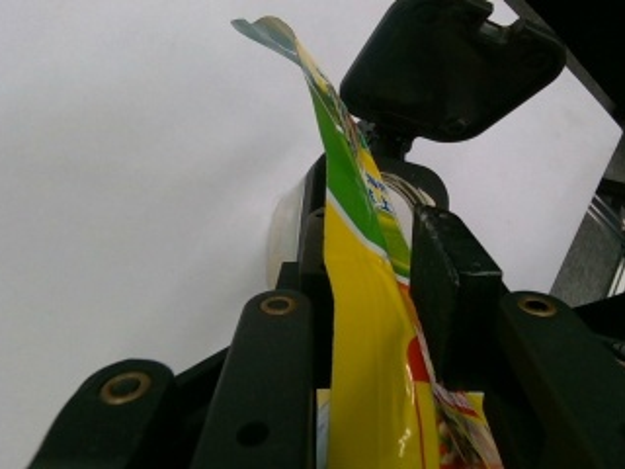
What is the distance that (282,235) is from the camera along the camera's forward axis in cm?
25.7

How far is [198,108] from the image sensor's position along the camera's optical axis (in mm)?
266

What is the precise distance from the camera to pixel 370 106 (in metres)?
0.19

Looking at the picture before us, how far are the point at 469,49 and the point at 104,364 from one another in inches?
8.88

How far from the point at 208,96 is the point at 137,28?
5.7 centimetres

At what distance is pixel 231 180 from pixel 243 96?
0.06m

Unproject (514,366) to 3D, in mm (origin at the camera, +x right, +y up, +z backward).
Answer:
(33, -21, -67)

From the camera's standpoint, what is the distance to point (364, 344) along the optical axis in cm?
7.9

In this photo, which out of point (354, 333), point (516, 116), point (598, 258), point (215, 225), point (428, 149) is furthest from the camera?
point (598, 258)

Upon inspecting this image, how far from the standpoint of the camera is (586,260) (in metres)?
1.26

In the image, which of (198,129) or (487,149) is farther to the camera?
(487,149)

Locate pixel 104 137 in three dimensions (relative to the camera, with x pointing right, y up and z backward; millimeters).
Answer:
(-117, 54, -245)

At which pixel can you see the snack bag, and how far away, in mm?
[368,294], 86 mm

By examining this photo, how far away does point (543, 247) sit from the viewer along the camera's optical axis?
337mm

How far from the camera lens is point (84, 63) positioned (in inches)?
9.80

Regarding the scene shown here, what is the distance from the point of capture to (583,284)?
1.24 metres

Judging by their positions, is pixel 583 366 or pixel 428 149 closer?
pixel 583 366

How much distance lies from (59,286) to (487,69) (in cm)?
22.7
